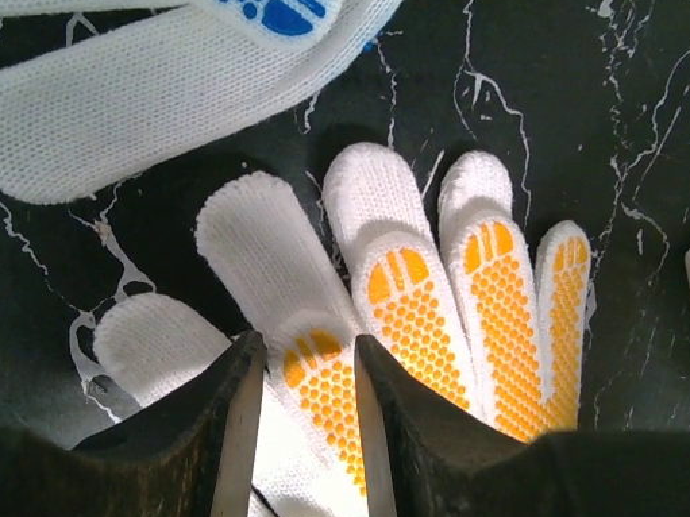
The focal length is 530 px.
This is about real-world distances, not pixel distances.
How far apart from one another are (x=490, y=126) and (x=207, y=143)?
89 millimetres

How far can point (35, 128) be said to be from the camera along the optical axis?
0.11 metres

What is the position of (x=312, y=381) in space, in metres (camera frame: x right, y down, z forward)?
(-0.009, 0.035, 0.151)

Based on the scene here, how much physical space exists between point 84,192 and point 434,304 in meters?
0.10

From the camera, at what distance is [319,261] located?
0.15 meters

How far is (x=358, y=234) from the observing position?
0.495 feet

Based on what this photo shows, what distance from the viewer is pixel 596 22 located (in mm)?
175

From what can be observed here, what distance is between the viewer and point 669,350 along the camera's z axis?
245 mm

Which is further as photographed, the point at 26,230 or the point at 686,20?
the point at 686,20

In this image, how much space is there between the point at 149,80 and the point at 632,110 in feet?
0.54

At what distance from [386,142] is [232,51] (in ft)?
0.17

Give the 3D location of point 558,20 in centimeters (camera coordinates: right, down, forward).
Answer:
(6.6, -7.3, 16.9)

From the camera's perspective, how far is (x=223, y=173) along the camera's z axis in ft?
0.46

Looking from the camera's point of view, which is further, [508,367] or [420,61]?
[508,367]

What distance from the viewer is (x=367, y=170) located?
0.15 m

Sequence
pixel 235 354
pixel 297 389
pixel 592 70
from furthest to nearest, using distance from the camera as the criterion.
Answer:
pixel 592 70, pixel 297 389, pixel 235 354

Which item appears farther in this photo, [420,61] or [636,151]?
[636,151]

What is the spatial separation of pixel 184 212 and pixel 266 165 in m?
0.03

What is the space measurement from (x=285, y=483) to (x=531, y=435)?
0.321 feet

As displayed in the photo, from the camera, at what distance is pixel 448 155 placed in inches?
6.58

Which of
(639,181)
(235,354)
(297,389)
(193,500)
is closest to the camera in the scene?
(193,500)

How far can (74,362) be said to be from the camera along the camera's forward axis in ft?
0.45

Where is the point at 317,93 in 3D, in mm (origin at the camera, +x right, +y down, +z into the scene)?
(-7, -44, 144)
